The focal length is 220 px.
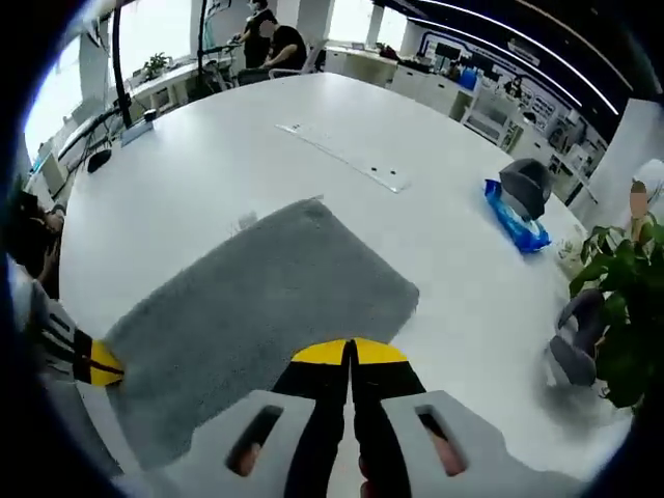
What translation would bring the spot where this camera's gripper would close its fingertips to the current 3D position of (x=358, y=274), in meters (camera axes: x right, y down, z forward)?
(0.003, -0.025, 0.080)

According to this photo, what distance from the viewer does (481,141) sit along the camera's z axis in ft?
1.943

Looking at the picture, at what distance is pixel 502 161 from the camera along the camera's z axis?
0.531 m

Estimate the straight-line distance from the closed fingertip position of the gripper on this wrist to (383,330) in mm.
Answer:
62

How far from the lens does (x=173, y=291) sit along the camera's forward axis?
0.549ft

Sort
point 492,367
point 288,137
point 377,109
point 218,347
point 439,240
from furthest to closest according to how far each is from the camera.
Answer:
point 377,109
point 288,137
point 439,240
point 492,367
point 218,347

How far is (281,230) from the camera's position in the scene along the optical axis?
0.223 m

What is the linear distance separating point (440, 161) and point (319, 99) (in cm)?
39.5

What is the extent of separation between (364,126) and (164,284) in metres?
0.482

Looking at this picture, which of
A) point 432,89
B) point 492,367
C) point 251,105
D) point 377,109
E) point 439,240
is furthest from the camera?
point 432,89

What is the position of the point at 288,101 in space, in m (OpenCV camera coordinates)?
(-0.153, -0.396, 0.509)

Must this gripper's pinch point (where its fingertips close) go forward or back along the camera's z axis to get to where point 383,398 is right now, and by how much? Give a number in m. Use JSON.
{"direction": "back", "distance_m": 0.072}

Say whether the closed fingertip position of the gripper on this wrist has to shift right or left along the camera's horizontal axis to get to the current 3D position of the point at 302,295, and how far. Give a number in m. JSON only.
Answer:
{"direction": "left", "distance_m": 0.048}

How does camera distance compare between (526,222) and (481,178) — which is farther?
(481,178)

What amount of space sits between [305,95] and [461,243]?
594 millimetres

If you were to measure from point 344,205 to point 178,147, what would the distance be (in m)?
0.376

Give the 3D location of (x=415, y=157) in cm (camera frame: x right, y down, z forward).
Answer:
(14.3, -17.1, 39.9)

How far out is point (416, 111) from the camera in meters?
0.613

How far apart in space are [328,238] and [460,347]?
0.604 feet

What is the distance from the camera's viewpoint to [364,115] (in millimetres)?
497

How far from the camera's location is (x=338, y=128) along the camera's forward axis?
1.395 feet

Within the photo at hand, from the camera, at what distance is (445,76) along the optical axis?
229.2 cm

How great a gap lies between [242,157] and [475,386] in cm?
45.6

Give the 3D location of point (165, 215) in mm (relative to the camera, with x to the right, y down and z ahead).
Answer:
(-247, -38, 228)

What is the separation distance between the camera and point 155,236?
0.680 feet

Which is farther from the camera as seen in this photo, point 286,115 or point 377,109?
point 377,109

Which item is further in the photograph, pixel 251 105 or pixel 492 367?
pixel 251 105
